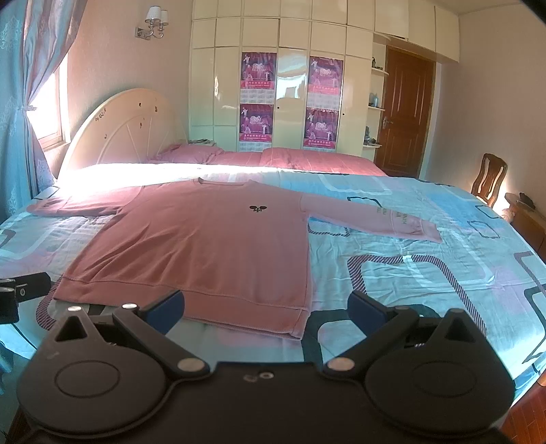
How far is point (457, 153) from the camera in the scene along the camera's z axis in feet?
8.11

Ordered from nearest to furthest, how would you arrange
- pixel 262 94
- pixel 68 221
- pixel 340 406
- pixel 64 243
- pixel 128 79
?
pixel 340 406 < pixel 64 243 < pixel 68 221 < pixel 128 79 < pixel 262 94

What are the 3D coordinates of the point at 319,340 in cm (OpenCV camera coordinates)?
(6.9, 14.1, 31.9)

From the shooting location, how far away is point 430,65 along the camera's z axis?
8.055 feet

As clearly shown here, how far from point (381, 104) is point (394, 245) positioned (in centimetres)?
308.5

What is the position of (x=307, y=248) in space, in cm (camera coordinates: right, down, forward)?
(7.9, 2.7, 50.3)

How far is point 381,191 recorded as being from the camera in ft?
2.64

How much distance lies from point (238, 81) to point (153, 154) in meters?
1.30

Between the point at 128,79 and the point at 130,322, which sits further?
the point at 128,79

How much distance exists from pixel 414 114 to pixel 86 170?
12.297 ft

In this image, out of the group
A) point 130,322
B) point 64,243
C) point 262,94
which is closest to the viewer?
point 130,322

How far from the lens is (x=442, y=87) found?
2.53 m

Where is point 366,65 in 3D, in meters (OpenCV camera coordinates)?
(1.106, -1.897, 2.249)

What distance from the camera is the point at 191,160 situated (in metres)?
1.89

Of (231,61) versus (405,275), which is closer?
(405,275)

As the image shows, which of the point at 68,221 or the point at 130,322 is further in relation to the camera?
the point at 68,221

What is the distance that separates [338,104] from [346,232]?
251.1 centimetres

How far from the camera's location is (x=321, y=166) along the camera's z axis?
1.76 meters

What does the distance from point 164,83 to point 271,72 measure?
1136 mm

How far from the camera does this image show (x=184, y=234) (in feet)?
1.71

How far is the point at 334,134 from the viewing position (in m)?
2.70

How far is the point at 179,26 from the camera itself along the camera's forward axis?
178.3 centimetres

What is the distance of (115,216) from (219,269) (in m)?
0.35
